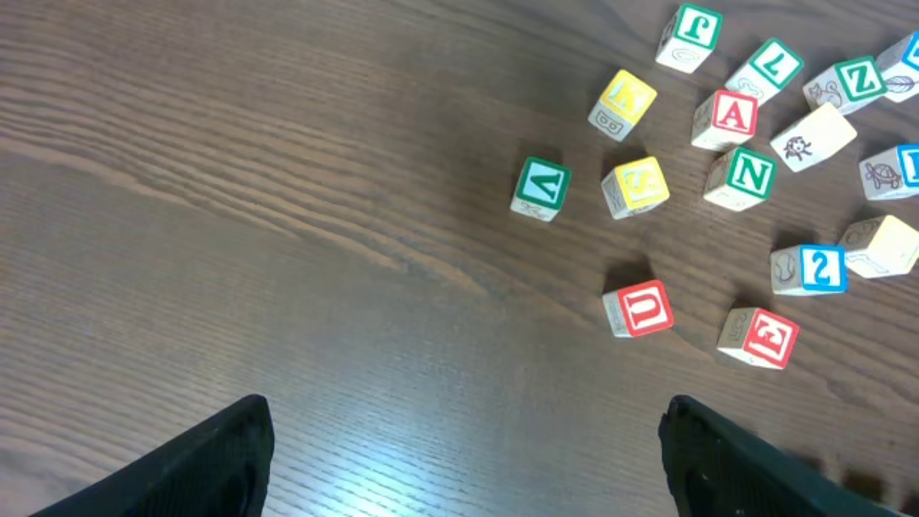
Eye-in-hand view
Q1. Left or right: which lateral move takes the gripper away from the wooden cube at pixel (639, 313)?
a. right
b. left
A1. b. left

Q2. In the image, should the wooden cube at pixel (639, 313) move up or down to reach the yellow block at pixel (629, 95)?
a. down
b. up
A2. b. up

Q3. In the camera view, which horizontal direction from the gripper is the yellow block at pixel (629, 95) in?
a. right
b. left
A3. a. right

